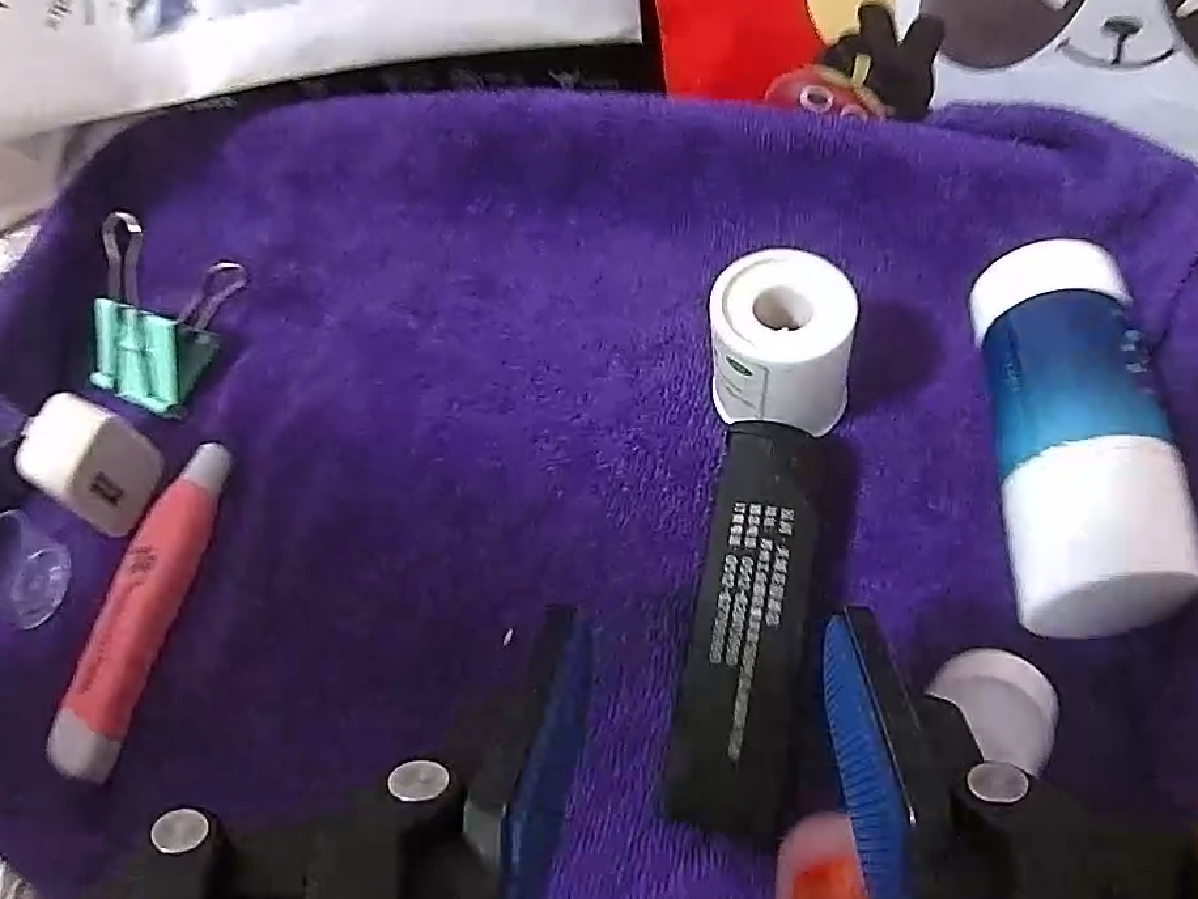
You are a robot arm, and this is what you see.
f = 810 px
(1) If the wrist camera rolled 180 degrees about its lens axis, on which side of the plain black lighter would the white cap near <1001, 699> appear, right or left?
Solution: Left
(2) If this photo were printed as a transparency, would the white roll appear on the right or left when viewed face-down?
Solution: Left
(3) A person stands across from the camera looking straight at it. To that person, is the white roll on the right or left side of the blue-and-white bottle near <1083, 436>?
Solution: Right
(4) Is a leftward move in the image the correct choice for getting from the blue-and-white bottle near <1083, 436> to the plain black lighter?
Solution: Yes
